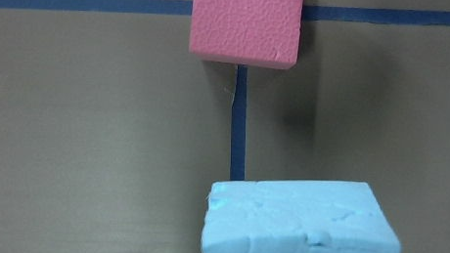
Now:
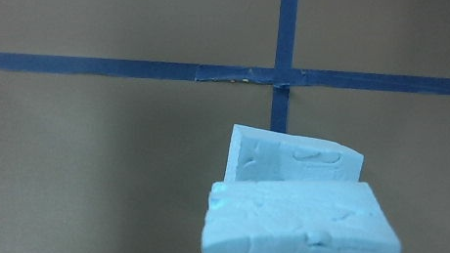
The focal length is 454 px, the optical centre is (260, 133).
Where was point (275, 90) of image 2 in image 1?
out of view
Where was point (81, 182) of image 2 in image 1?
[428, 116]
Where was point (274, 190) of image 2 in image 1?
moved
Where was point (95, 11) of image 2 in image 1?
out of view
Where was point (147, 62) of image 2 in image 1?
out of view
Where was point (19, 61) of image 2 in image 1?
[383, 15]
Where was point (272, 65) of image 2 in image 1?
out of view
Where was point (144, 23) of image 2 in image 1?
out of view
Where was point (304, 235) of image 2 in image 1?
moved
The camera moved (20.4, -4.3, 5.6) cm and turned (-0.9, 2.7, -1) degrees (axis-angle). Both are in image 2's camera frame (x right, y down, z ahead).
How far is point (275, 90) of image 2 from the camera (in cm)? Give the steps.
Same point in image 1: out of view, so can't triangulate
Estimated depth ≈ 26.4 cm
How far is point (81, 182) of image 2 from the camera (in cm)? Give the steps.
Same point in image 1: (428, 116)
Lens distortion: small
Without the rotation = (428, 116) rotated by (0.9, -2.7, 1) degrees = (405, 112)
Shift in x = 405 - 81 = 324 px
Pixels from centre = 405 - 260 = 145 px
Depth = (focal length · move right - pixels from centre · move ahead) / shift = (454 · 20.4 - 145 · 5.6) / 324 = (9261.6 - 812) / 324 = 8449.6 / 324 = 26.1 cm
